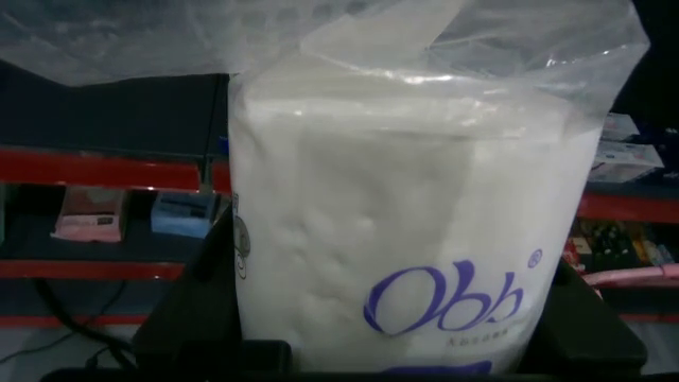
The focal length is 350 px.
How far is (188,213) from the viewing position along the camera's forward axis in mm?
776

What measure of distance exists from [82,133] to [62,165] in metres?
0.042

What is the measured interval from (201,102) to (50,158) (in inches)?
6.92

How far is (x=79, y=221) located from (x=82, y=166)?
0.423m

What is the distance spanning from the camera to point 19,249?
0.688m

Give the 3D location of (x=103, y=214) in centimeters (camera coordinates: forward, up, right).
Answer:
(73.0, -5.2, -50.2)

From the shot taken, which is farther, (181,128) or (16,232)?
(16,232)

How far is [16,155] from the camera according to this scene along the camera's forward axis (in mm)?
370

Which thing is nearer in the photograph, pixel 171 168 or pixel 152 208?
pixel 171 168

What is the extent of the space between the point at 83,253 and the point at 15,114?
432 mm

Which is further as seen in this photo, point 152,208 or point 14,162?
point 152,208

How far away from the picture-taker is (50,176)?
0.387 metres

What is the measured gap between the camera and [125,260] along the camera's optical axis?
734mm

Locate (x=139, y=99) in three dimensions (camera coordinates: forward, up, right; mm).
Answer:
(430, 114, -250)

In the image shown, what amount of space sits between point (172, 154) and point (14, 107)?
18.1 cm

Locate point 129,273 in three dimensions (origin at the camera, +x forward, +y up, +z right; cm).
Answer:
(74.5, -18.0, -45.4)

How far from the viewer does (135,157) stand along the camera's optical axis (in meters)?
0.399

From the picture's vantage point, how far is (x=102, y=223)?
2.375 feet

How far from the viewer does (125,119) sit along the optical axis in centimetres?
41.3

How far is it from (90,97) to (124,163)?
0.334 feet

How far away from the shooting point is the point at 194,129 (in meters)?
0.429
